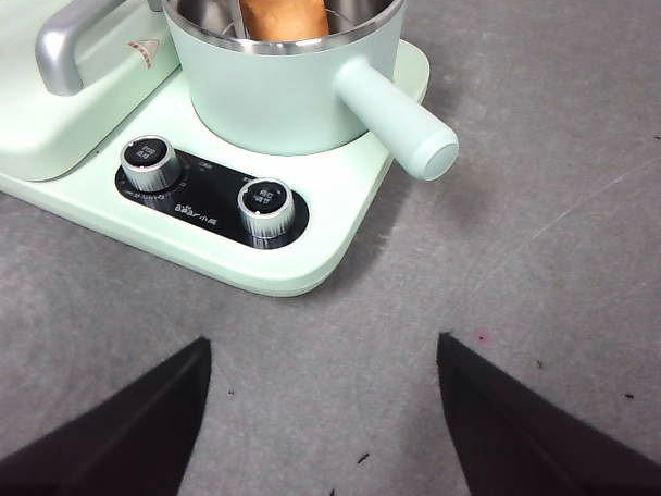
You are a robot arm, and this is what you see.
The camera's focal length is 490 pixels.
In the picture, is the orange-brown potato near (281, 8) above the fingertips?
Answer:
Yes.
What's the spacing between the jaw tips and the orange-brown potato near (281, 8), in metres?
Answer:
About 0.244 metres.
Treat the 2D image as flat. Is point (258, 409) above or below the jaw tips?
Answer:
Below.
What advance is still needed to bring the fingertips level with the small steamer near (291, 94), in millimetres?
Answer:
About 203 millimetres.
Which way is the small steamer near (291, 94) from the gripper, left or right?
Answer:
Left.
